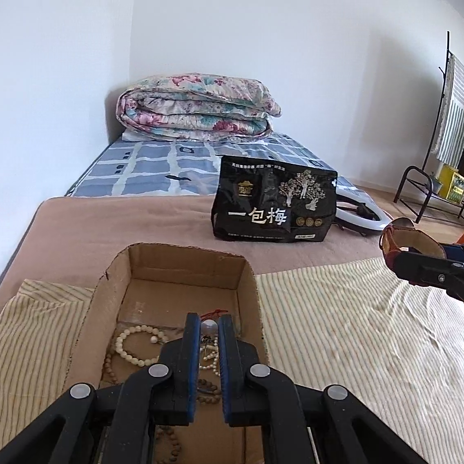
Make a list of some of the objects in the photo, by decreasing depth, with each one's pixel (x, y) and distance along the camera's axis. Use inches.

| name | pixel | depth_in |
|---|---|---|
| floral folded quilt | [190, 106] | 37.5 |
| black snack bag | [255, 199] | 16.7 |

